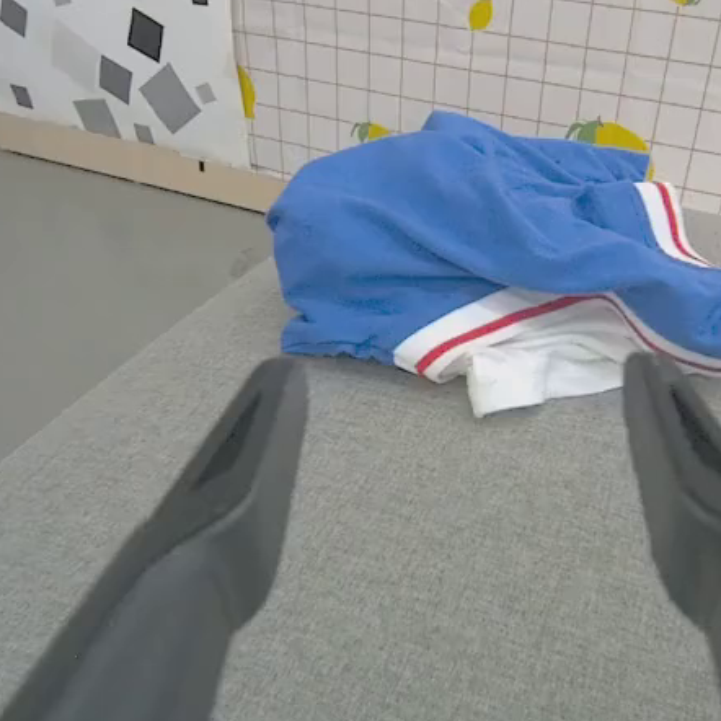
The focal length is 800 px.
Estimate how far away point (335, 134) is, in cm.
116.1
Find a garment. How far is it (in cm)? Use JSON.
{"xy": [488, 265], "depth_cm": 32.4}
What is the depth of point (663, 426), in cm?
9.1
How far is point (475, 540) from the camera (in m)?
0.265
